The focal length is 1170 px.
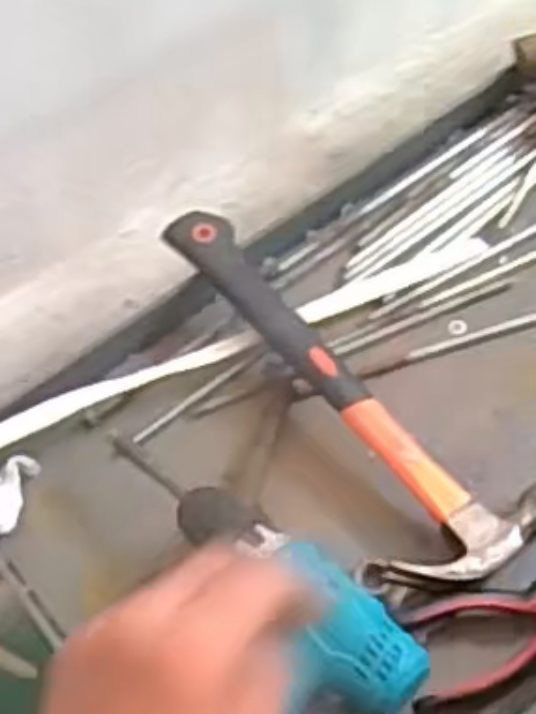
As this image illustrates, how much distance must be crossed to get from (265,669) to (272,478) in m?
0.40

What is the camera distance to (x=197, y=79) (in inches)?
53.27

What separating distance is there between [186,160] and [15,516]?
0.72 m

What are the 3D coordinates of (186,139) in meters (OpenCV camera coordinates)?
(-0.093, -0.253, 1.403)

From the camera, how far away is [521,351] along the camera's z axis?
32.91 inches

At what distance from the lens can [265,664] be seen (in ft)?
1.35

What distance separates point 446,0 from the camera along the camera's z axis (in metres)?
1.52

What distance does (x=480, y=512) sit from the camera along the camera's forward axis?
0.74 metres

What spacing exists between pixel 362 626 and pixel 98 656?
0.30 metres

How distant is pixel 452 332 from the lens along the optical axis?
84.0 centimetres

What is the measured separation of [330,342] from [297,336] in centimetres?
4.4

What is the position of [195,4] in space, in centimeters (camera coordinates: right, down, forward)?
(-7.4, -37.4, 128.3)

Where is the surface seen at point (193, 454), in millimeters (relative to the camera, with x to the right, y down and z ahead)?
(-51, 69, 817)

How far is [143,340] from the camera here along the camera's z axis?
33.43 inches

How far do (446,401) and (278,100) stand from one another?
0.72 meters

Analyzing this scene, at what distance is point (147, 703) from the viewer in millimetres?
387

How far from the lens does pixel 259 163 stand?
1474 mm

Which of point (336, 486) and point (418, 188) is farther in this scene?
point (418, 188)

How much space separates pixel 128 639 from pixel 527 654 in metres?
0.39
